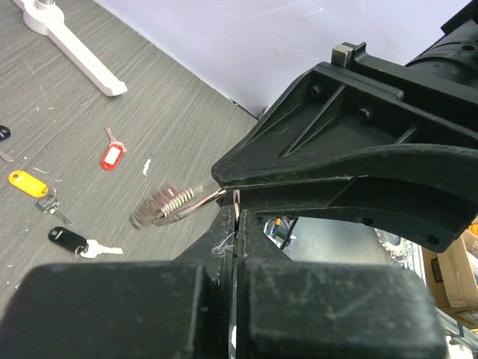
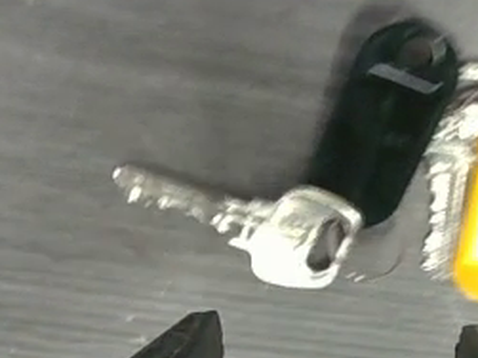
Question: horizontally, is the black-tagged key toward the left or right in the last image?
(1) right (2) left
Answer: 1

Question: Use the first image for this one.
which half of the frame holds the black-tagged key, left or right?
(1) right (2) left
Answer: 2

